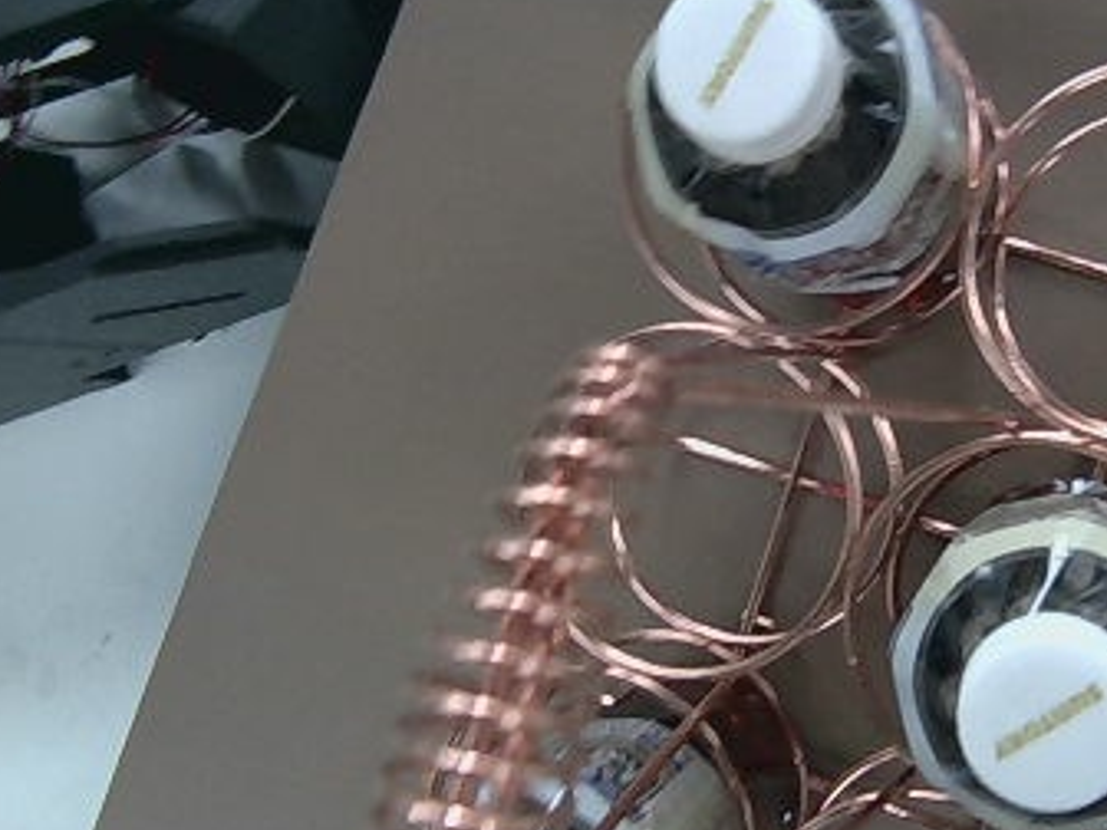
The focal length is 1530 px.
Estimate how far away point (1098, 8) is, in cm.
45.6
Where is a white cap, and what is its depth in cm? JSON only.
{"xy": [746, 47], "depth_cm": 32.0}
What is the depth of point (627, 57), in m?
0.496
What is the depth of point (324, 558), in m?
0.531
